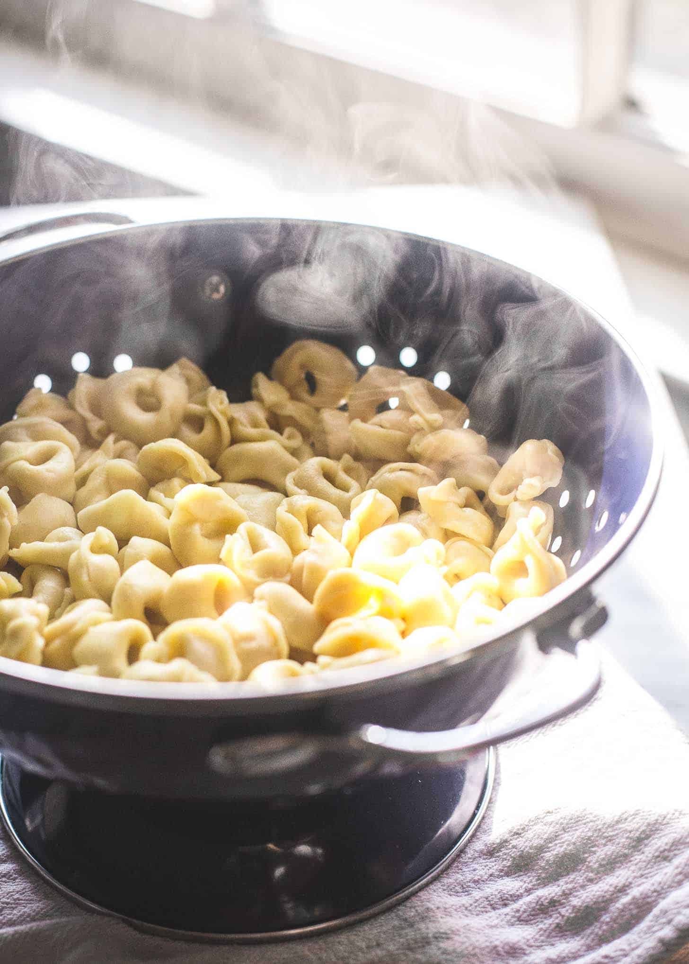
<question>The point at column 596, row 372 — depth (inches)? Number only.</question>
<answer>22.2</answer>
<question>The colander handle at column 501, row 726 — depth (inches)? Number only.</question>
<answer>16.6</answer>
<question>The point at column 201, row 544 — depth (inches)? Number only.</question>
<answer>22.3</answer>
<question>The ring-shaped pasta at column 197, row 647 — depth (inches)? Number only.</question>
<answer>18.5</answer>
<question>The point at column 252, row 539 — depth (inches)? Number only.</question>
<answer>22.2</answer>
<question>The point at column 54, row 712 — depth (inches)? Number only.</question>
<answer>15.9</answer>
